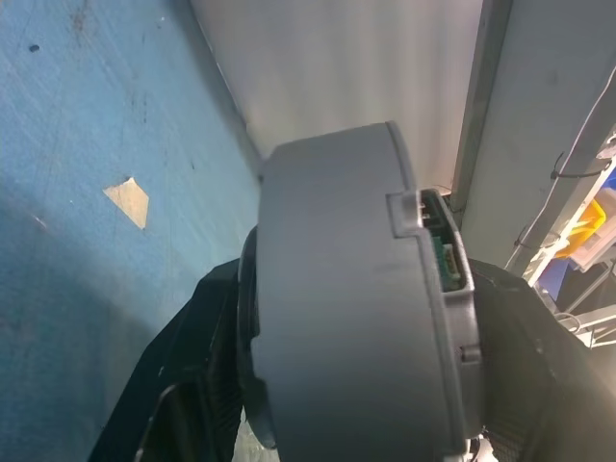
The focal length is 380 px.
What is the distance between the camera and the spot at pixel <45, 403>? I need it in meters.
0.094 meters, roughly.
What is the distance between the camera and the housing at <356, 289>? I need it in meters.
0.064 meters, roughly.
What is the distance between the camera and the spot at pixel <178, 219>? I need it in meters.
0.233 meters, roughly.
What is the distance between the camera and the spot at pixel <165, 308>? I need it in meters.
0.178 meters, roughly.
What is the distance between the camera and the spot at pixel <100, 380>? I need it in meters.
0.116 meters, roughly.
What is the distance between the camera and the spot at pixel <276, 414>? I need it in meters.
0.063 meters, roughly.
